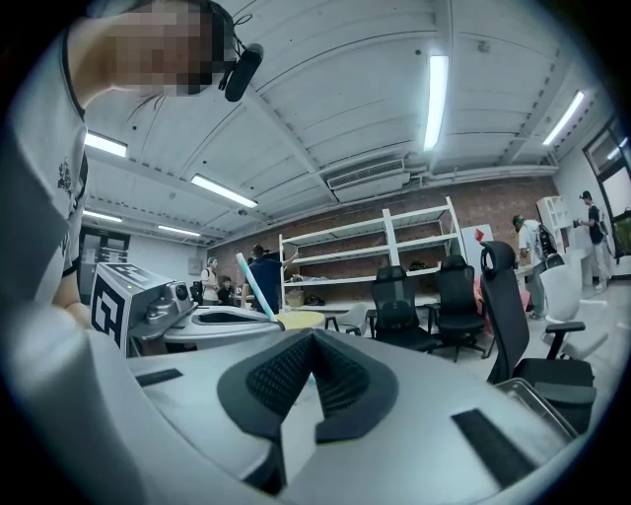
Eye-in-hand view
Depth-wise, which is further back, point (329, 208) or point (296, 155)? Reply in plain English.
That's point (329, 208).
Determine whether point (233, 256) or point (192, 218) is closer to the camera. Reply in plain English.
Looks like point (192, 218).
Which of these two is further from the camera: point (397, 186), point (234, 147)? Reply in plain English.
It would be point (397, 186).
Estimate the distance that separates point (233, 256) and point (234, 147). (in metres) Reply in plain English.
approx 3.36m
Let me know whether point (331, 313) is farther from the camera than 0.9m. Reply YES or NO.
YES
